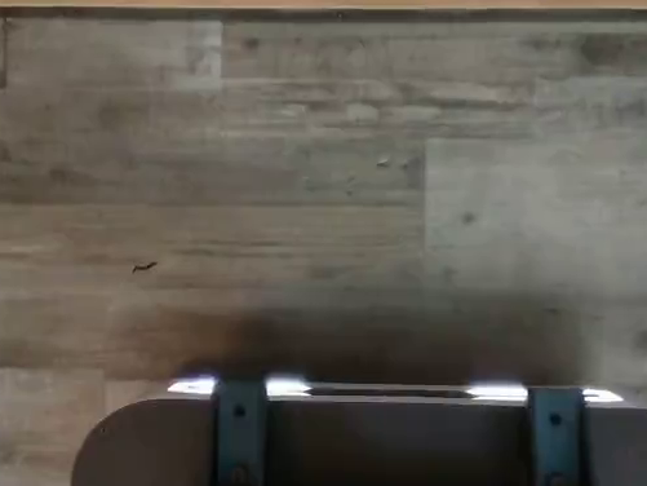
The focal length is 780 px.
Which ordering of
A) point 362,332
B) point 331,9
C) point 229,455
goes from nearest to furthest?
1. point 229,455
2. point 331,9
3. point 362,332

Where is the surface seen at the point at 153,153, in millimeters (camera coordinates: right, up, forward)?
(-208, 109, 945)

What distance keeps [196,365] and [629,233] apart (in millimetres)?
537

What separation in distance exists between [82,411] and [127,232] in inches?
8.83

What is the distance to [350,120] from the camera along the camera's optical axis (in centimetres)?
93.7

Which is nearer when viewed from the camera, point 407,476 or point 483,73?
point 407,476

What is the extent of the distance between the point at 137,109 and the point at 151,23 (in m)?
0.105

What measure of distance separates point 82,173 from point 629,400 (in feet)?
2.317

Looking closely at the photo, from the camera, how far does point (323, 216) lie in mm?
937

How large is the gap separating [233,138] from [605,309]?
0.486 metres

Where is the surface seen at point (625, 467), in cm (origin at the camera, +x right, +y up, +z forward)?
(22.4, -16.6, 58.8)

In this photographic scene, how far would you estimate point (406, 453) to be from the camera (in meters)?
0.599

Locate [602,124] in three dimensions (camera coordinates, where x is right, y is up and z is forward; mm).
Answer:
(328, 139, 926)

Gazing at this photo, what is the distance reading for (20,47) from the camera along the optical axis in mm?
951

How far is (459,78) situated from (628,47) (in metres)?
0.199

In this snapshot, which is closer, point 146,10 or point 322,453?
point 322,453

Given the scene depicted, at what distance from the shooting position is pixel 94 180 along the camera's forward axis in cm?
94.8

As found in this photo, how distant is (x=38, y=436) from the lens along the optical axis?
94.9cm

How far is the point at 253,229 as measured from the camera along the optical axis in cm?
94.1

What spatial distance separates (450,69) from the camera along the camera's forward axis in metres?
0.933

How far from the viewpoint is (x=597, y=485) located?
0.566 metres

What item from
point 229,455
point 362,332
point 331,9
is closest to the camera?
point 229,455

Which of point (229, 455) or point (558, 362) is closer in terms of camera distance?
point (229, 455)
